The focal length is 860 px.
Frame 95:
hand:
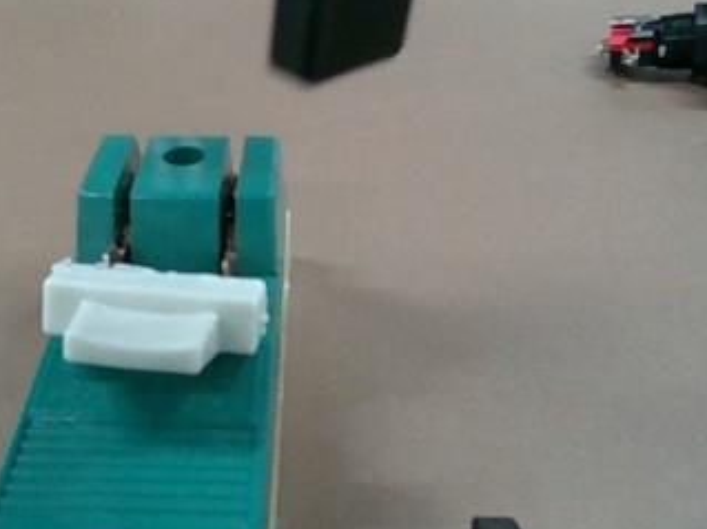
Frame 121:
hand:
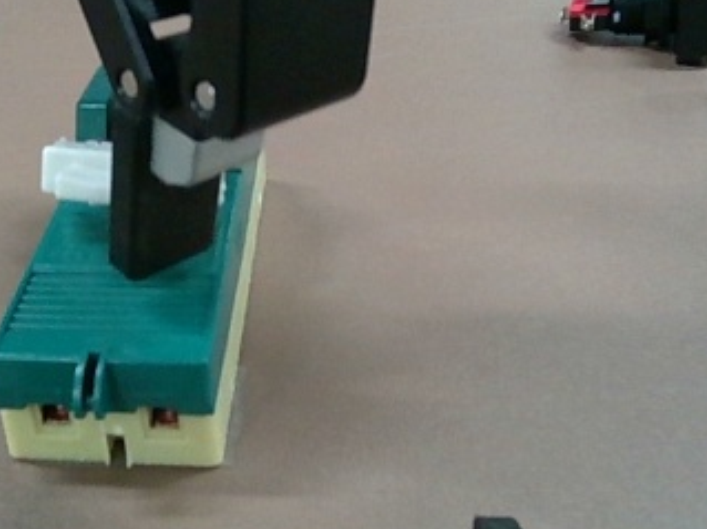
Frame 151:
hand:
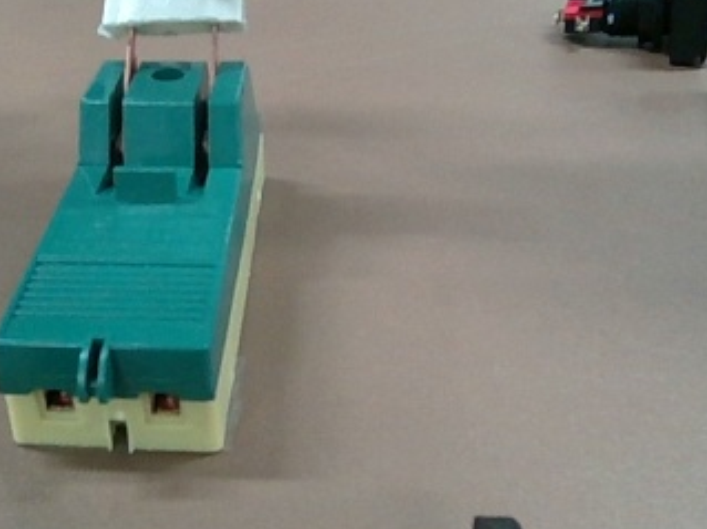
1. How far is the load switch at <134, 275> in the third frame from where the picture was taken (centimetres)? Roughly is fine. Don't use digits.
eighteen centimetres
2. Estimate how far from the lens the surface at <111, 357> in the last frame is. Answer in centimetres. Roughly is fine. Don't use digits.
sixteen centimetres
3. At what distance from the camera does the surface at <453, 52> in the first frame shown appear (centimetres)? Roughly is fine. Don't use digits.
thirty-seven centimetres
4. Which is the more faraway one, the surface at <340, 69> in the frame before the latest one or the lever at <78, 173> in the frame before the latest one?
the lever at <78, 173> in the frame before the latest one
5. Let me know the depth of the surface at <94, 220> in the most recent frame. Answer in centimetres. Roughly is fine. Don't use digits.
nineteen centimetres
